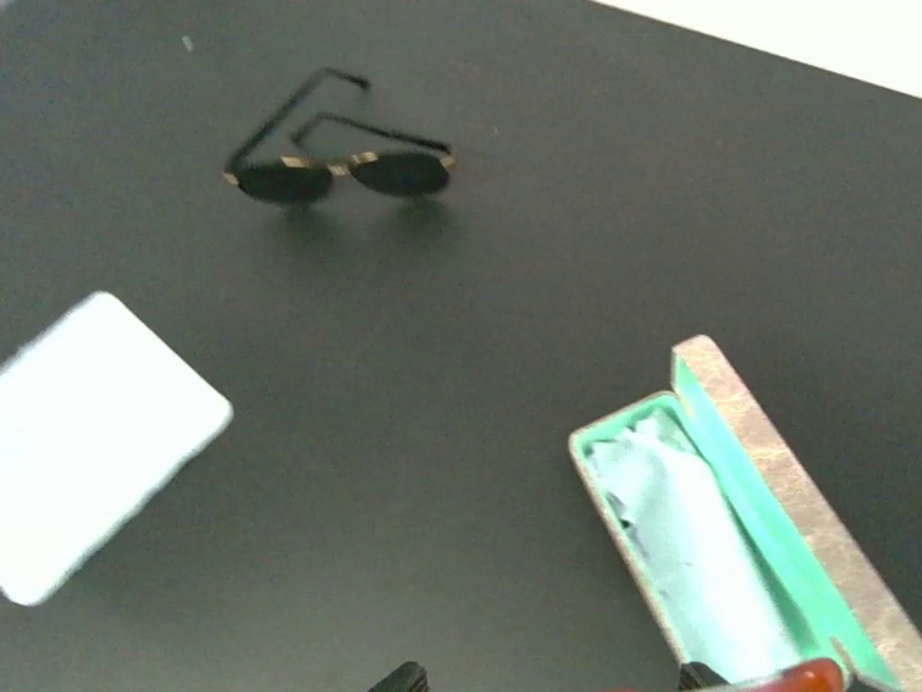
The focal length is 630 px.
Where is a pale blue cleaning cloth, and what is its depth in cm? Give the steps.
Pixel: (649, 464)
Endpoints: (648, 576), (741, 530)
Size in pixels = √((741 − 648)² + (576 − 530)²) = 104 px
True size ≈ 5.0 cm
Distance = focal length × true size / size in pixels = 630 × 5.0 / 104 = 30.3 cm
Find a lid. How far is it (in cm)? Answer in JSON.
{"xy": [847, 613], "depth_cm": 23.8}
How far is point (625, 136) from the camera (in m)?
0.449
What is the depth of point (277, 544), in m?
0.327
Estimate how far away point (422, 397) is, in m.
0.362
